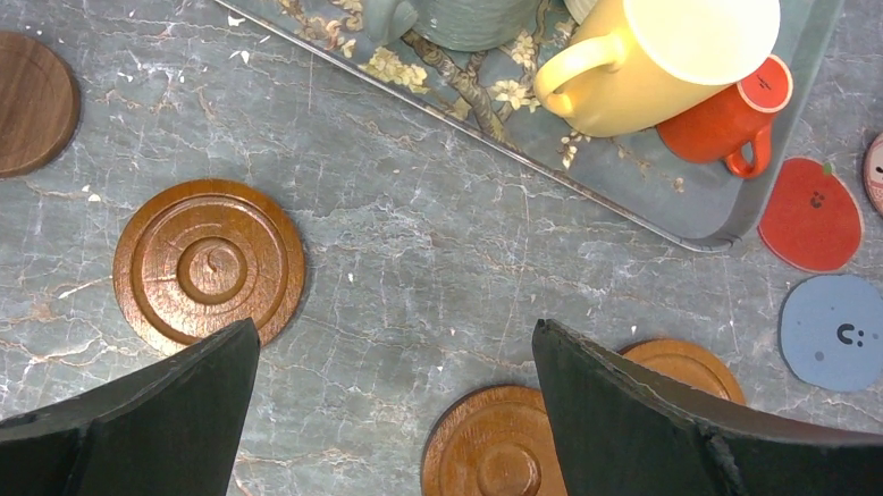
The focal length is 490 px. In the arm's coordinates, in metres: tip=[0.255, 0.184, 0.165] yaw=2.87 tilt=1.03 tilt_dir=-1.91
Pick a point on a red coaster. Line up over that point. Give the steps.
Red coaster: pixel (810, 226)
Where the gripper would land: (368, 335)
Offset right in the picture ≈ 0.316 m
Offset up in the picture ≈ 0.079 m
Picture right, in the arm's axes = (cos(yaw), sin(yaw)) = (cos(2.87), sin(2.87)) = (-0.963, 0.268)
Picture up, in the arm's axes = (-sin(yaw), cos(yaw)) = (-0.268, -0.963)
Move = offset right × picture right + offset up × picture up = 0.316 × (-0.963, 0.268) + 0.079 × (-0.268, -0.963) = (-0.325, 0.009) m
Target = tip + move = (0.255, 0.184) + (-0.325, 0.009) = (-0.070, 0.193) m
Length of the move = √((-0.325)² + 0.009²) = 0.325 m
Lined up before moving (within 0.02 m)? 0.325 ≥ 0.02, so no
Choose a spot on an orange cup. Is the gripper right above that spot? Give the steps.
Orange cup: pixel (728, 122)
Where the gripper would land: (368, 335)
Offset right in the picture ≈ 0.216 m
Offset up in the picture ≈ 0.130 m
Picture right, in the arm's axes = (cos(yaw), sin(yaw)) = (cos(2.87), sin(2.87)) = (-0.963, 0.268)
Picture up, in the arm's axes = (-sin(yaw), cos(yaw)) = (-0.268, -0.963)
Move = offset right × picture right + offset up × picture up = 0.216 × (-0.963, 0.268) + 0.130 × (-0.268, -0.963) = (-0.243, -0.067) m
Target = tip + move = (0.255, 0.184) + (-0.243, -0.067) = (0.012, 0.117) m
Length of the move = √((-0.243)² + (-0.067)²) = 0.252 m
Lined up (within 0.02 m)? 0.252 ≥ 0.02, so no
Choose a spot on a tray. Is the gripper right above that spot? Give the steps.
Tray: pixel (683, 199)
Where the gripper would land: (368, 335)
Offset right in the picture ≈ 0.217 m
Offset up in the picture ≈ 0.095 m
Picture right, in the arm's axes = (cos(yaw), sin(yaw)) = (cos(2.87), sin(2.87)) = (-0.963, 0.268)
Picture up, in the arm's axes = (-sin(yaw), cos(yaw)) = (-0.268, -0.963)
Move = offset right × picture right + offset up × picture up = 0.217 × (-0.963, 0.268) + 0.095 × (-0.268, -0.963) = (-0.234, -0.033) m
Target = tip + move = (0.255, 0.184) + (-0.234, -0.033) = (0.021, 0.151) m
Length of the move = √((-0.234)² + (-0.033)²) = 0.236 m
Lined up (within 0.02 m)? 0.236 ≥ 0.02, so no
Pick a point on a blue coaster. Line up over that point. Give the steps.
Blue coaster: pixel (831, 322)
Where the gripper would land: (368, 335)
Offset right in the picture ≈ 0.325 m
Offset up in the picture ≈ 0.010 m
Picture right, in the arm's axes = (cos(yaw), sin(yaw)) = (cos(2.87), sin(2.87)) = (-0.963, 0.268)
Picture up, in the arm's axes = (-sin(yaw), cos(yaw)) = (-0.268, -0.963)
Move = offset right × picture right + offset up × picture up = 0.325 × (-0.963, 0.268) + 0.010 × (-0.268, -0.963) = (-0.316, 0.077) m
Target = tip + move = (0.255, 0.184) + (-0.316, 0.077) = (-0.061, 0.261) m
Length of the move = √((-0.316)² + 0.077²) = 0.325 m
Lined up before moving (within 0.02 m)? 0.325 ≥ 0.02, so no
